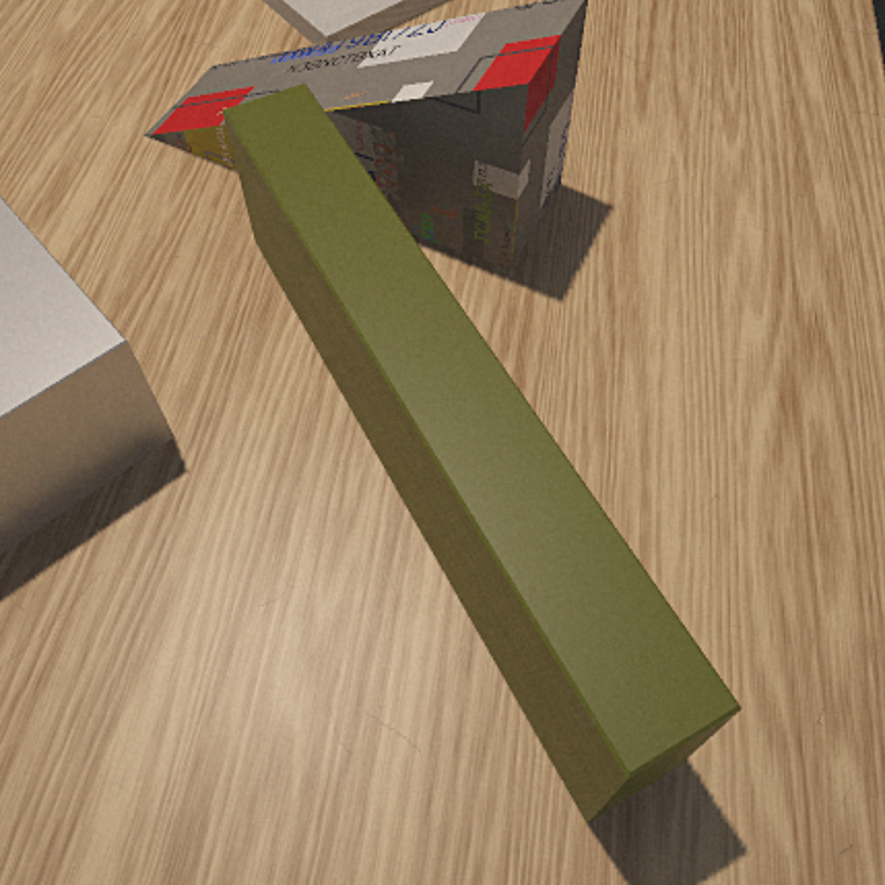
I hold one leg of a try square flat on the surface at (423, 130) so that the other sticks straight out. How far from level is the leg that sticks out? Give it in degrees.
0°
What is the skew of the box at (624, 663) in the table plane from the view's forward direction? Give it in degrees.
28°
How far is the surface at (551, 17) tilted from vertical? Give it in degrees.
63°
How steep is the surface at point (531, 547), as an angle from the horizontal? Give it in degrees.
0°
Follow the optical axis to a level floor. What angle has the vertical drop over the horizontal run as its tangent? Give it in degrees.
60°
